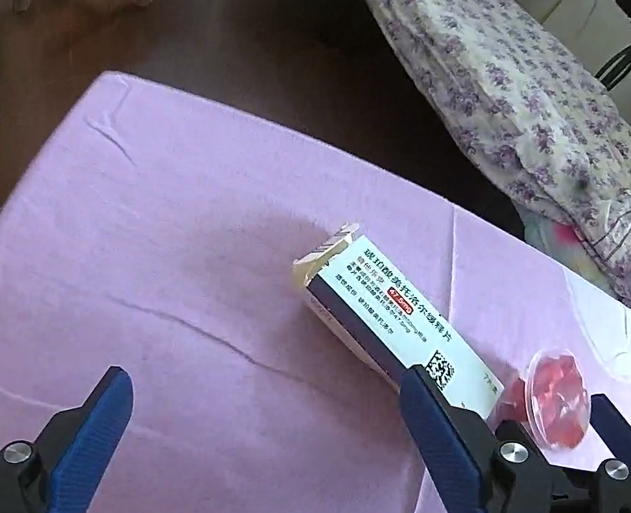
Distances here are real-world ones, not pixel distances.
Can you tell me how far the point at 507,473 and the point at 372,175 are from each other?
174 millimetres

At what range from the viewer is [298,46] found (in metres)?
1.03

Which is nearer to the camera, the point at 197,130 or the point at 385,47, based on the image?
the point at 197,130

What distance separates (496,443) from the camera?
3.11 inches

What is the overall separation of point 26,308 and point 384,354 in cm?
14.6

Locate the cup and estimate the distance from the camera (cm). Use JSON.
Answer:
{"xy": [556, 399], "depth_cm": 16.3}

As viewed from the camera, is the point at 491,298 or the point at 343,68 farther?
the point at 343,68

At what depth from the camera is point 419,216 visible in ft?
0.71

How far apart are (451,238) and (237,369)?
0.14 m

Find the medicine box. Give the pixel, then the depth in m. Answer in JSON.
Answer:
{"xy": [387, 311], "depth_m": 0.158}

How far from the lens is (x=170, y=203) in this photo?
0.17 metres

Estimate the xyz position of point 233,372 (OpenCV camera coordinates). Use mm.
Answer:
(-32, 45, 149)

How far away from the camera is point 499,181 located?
67.4cm

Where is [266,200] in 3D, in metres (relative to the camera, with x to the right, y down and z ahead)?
(-0.023, -0.027, 0.187)

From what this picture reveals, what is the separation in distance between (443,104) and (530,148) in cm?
20.4

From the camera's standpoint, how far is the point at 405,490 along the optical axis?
0.15 m

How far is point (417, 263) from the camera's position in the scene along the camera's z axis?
0.20m

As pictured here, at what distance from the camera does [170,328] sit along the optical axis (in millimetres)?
148

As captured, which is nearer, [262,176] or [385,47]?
[262,176]
